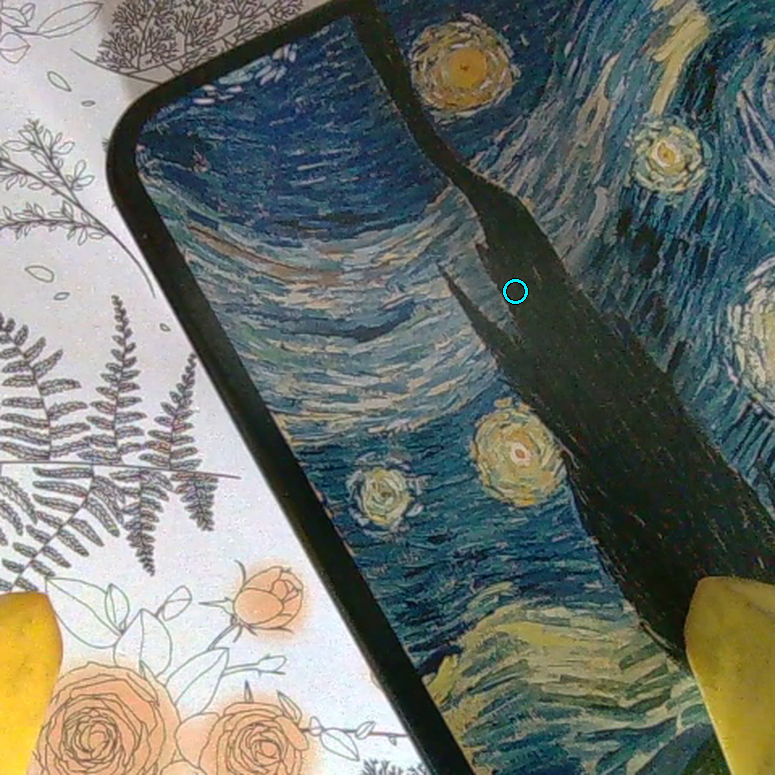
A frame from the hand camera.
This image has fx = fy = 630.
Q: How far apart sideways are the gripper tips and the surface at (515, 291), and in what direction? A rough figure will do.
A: 2 cm to the right
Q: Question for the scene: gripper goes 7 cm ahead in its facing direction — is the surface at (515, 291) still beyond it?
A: no
